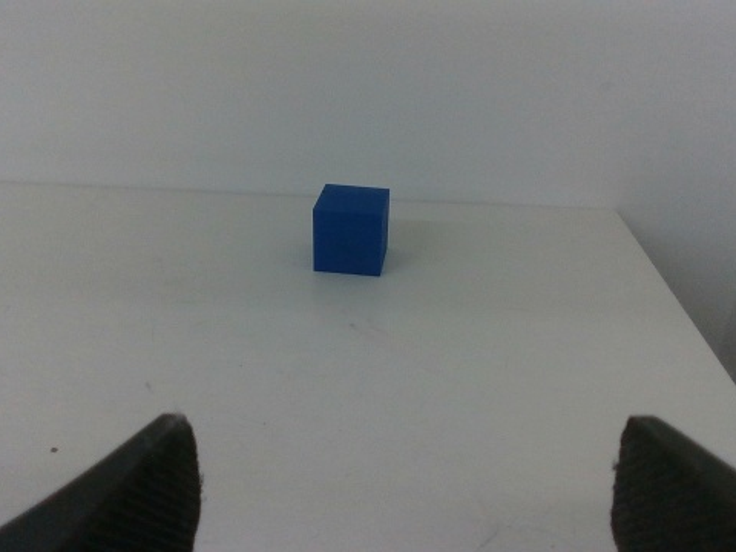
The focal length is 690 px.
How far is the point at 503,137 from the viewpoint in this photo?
24.13 inches

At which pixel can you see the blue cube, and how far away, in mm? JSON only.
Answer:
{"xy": [351, 229], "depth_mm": 490}

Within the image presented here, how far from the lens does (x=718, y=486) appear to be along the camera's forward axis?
0.090 metres

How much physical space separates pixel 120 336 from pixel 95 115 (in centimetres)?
27.1

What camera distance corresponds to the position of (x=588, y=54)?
1.893 feet

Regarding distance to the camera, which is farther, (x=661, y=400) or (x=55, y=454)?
(x=661, y=400)

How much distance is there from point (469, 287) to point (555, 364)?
101 millimetres

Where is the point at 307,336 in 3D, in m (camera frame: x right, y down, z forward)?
(-0.038, 0.038, 0.440)

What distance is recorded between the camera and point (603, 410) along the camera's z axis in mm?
385

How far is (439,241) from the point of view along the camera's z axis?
0.565m

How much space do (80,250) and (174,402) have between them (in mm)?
204

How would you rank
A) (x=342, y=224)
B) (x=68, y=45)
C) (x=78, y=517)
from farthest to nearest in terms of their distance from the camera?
(x=68, y=45), (x=342, y=224), (x=78, y=517)

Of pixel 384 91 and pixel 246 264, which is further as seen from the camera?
pixel 384 91

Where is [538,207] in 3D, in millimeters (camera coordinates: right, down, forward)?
(156, -62, 632)

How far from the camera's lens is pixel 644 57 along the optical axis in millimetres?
577

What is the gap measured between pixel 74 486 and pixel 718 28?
0.618 meters

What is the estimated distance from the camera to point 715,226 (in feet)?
2.125

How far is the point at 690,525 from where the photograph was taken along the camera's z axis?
0.307 feet
